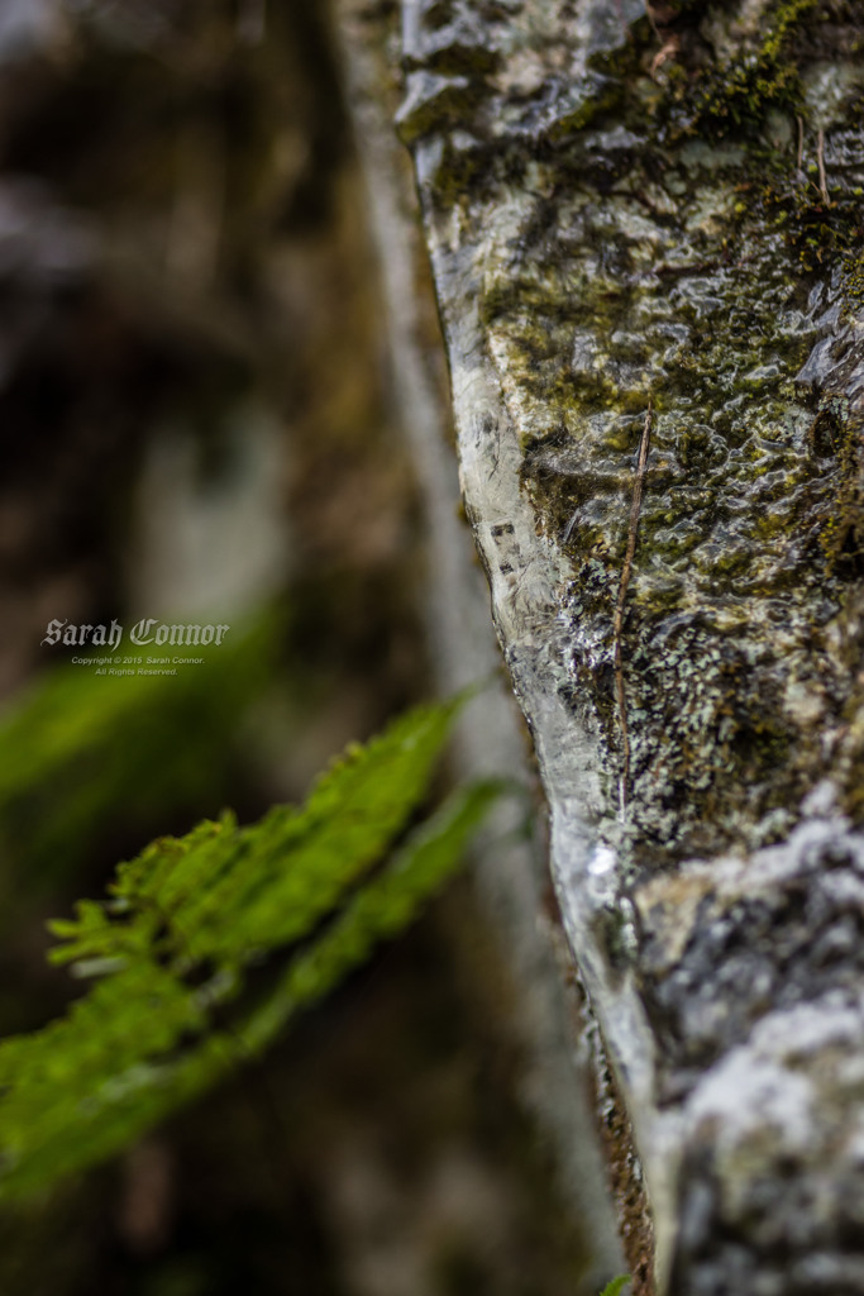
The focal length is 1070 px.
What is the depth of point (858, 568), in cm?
16.9
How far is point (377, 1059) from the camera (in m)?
0.390
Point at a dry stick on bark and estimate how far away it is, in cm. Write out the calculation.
Location: (623, 599)
Endpoints: (623, 813), (649, 400)
Apparent span = sqrt((649 - 623)^2 + (813 - 400)^2) = 414 px
Actual span ≈ 7.1 cm
Depth = focal length * actual span / apparent span = 1070 * 7.1 / 414 = 18.4 cm
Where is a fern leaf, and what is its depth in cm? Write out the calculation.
Location: (376, 910)
Endpoints: (247, 1047), (500, 784)
Apparent span = sqrt((500 - 247)^2 + (1047 - 784)^2) = 365 px
Actual span ≈ 9.6 cm
Depth = focal length * actual span / apparent span = 1070 * 9.6 / 365 = 28.1 cm
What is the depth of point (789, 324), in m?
0.187
